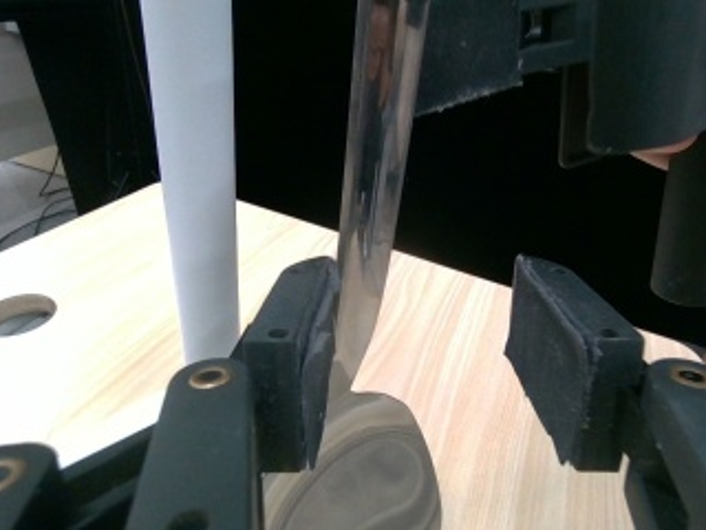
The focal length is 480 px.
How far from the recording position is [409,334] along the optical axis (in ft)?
1.300

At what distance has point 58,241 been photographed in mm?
459

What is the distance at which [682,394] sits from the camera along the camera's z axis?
63 millimetres

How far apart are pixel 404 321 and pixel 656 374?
344 mm

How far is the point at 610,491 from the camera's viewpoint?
11.48 inches

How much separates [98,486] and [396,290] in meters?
0.391

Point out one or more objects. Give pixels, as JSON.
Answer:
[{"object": "metal ladle", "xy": [378, 166]}]

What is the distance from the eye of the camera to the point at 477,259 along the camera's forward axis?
3.777ft

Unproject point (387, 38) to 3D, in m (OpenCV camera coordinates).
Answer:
(0.007, -0.043, 0.090)

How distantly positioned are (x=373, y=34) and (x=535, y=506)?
287mm

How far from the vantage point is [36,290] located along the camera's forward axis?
39.9 cm

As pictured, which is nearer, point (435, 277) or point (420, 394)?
point (420, 394)

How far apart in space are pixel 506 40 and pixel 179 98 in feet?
0.256

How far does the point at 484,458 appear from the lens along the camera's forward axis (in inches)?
11.99

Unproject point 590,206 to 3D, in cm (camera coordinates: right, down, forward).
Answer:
(50.6, -12.5, 99.4)

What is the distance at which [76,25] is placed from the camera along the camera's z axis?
1107 mm

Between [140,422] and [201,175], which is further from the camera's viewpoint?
[140,422]

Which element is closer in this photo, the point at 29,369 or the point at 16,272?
the point at 29,369
